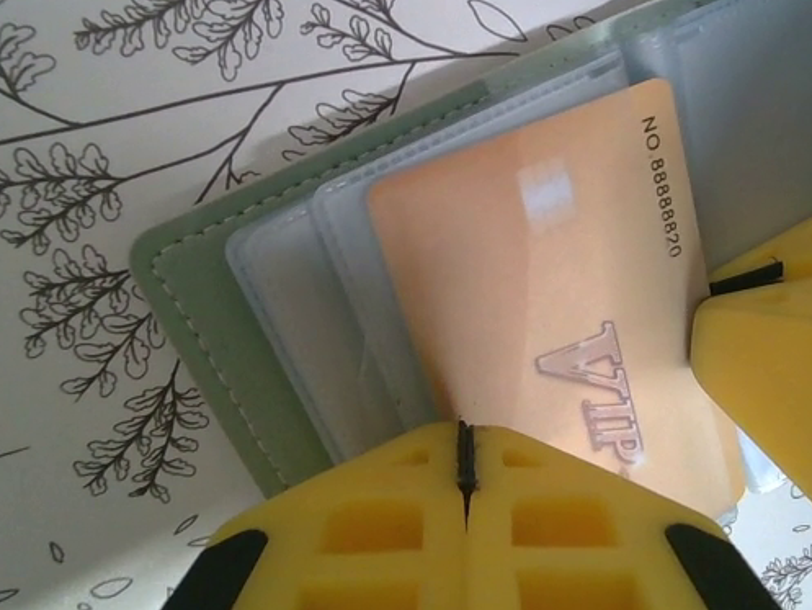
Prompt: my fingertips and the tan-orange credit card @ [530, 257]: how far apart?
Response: 0.032m

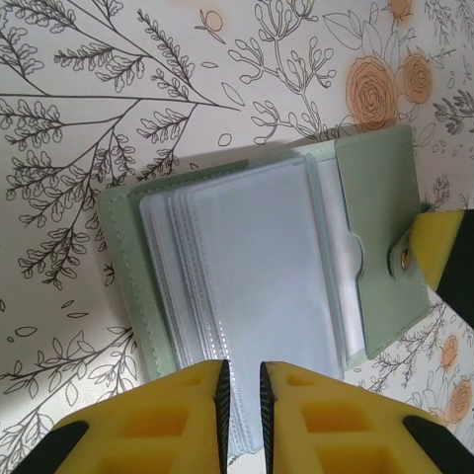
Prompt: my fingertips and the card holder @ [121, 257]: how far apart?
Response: 0.054m

